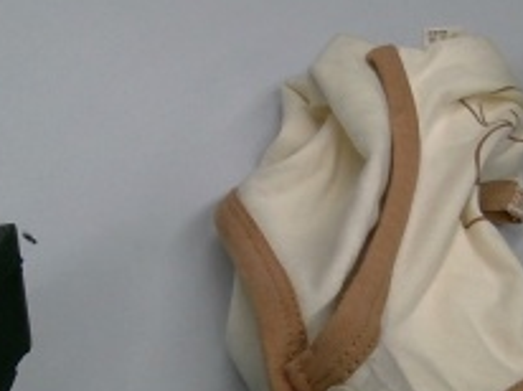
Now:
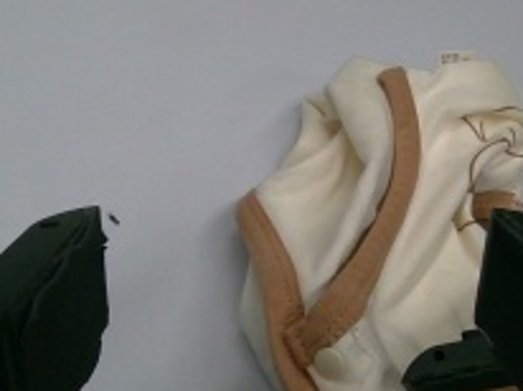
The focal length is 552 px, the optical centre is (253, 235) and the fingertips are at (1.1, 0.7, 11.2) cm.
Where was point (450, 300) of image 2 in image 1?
[465, 310]
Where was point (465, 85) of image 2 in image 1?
[461, 63]
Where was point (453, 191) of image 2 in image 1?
[458, 184]
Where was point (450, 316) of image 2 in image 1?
[466, 328]
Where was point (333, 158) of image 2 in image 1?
[324, 150]
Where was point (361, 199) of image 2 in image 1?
[366, 199]
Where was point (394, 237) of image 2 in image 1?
[400, 240]
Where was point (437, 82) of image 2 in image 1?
[431, 61]
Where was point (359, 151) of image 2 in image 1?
[356, 141]
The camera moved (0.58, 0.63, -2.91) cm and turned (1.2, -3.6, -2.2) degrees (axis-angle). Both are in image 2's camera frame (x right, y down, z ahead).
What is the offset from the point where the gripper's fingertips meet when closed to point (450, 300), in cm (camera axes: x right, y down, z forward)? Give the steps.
In image 1: (465, 310)
Lens distortion: small
Without the rotation = (465, 310) rotated by (-1.2, 3.6, 2.2) degrees = (503, 333)
Disparity in x = 503 - 450 = 53 px
Pixels from centre = 503 - 253 = 250 px
Depth = (focal length * move right - pixels from centre * move ahead) / disparity = (552 * 0.58 - 250 * (-2.91)) / 53 = (320.16 - (-727.5)) / 53 = 1047.66 / 53 = 19.8 cm
Right of the camera = (x - centre x) * depth / focal length = (450 - 253) * 19.8 / 552 = 7.1 cm
Down from the camera = (y - centre y) * depth / focal length = (300 - 235) * 19.8 / 552 = 2.3 cm
Offset = (right, down, depth) - fingertips = (7.1, 2.3, 19.8) - (1.1, 0.7, 11.2) = (6.0, 1.6, 8.6) cm
Is that point where the fingertips would close? no
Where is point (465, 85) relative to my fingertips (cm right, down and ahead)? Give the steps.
In image 1: (461, 63)
Lens distortion: small
Without the rotation = (461, 63) rotated by (-1.2, 3.6, 2.2) degrees = (507, 80)
Disparity in x = 507 - 465 = 42 px
Pixels from centre = 507 - 253 = 254 px
Depth = (focal length * move right - pixels from centre * move ahead) / disparity = (552 * 0.58 - 254 * (-2.91)) / 42 = (320.16 - (-739.14)) / 42 = 1059.3 / 42 = 25.2 cm
Right of the camera = (x - centre x) * depth / focal length = (465 - 253) * 25.2 / 552 = 9.7 cm
Down from the camera = (y - centre y) * depth / focal length = (85 - 235) * 25.2 / 552 = -6.8 cm
Offset = (right, down, depth) - fingertips = (9.7, -6.8, 25.2) - (1.1, 0.7, 11.2) = (8.6, -7.5, 14.0) cm
Is that point where the fingertips would close? no
